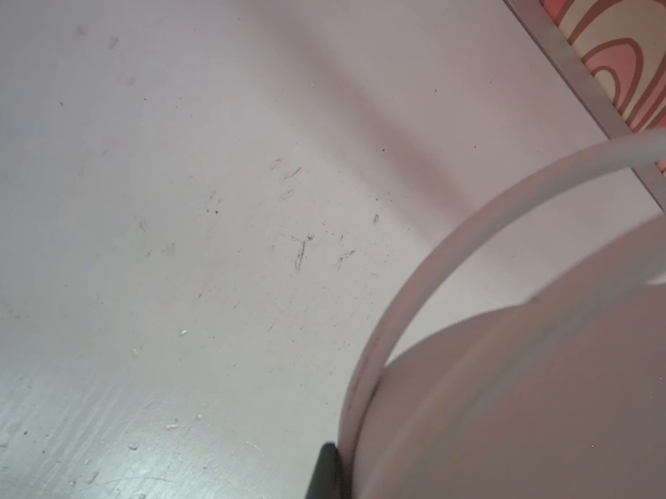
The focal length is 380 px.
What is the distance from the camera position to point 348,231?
236 millimetres

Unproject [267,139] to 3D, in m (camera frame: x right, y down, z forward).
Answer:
(-0.037, -0.059, 0.218)

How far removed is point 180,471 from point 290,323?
0.102 meters

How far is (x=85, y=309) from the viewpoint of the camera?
0.201 metres

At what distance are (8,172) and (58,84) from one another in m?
0.047

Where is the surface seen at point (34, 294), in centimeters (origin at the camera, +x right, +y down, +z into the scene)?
(-15.0, 2.1, 19.4)

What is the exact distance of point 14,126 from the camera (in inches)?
7.31

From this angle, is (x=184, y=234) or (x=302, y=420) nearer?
(x=184, y=234)

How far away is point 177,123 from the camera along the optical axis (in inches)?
8.05

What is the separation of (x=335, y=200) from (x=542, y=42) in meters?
0.201

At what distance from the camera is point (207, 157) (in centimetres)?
21.0

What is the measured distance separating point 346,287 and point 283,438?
0.321 feet

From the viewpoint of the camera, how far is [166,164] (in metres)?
0.205

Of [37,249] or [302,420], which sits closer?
[37,249]

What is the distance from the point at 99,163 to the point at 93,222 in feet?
0.093

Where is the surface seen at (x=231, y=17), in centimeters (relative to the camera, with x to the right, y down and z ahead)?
(-5.4, -11.7, 20.7)

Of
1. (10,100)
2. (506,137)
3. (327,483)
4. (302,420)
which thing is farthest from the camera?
(506,137)

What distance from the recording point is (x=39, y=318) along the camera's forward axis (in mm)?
196

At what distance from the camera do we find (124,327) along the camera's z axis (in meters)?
0.207

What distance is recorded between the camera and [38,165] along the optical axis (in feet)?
0.622

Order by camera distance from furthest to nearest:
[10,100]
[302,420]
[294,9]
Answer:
[302,420] > [294,9] > [10,100]

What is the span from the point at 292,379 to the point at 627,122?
339 mm

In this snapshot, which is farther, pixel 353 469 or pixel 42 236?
pixel 42 236
